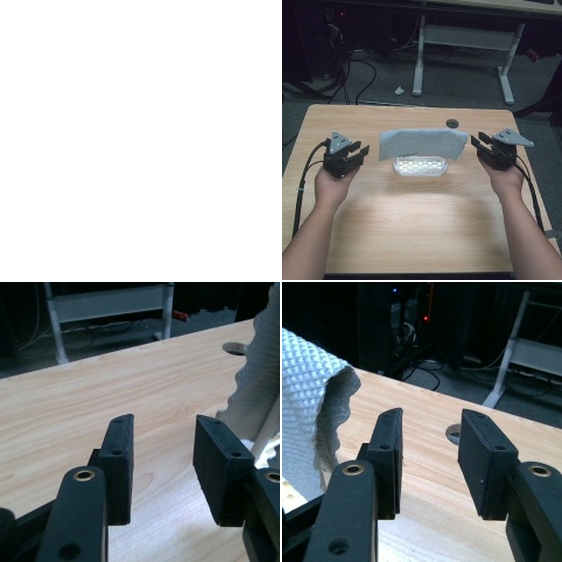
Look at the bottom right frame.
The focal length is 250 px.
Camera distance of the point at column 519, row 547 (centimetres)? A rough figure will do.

7 centimetres

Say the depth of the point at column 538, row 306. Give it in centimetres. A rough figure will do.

152 centimetres

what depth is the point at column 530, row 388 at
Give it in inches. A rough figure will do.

69 inches

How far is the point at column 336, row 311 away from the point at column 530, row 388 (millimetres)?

1344 millimetres

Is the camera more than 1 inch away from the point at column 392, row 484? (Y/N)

Y

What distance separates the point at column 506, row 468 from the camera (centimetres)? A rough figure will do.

8 centimetres

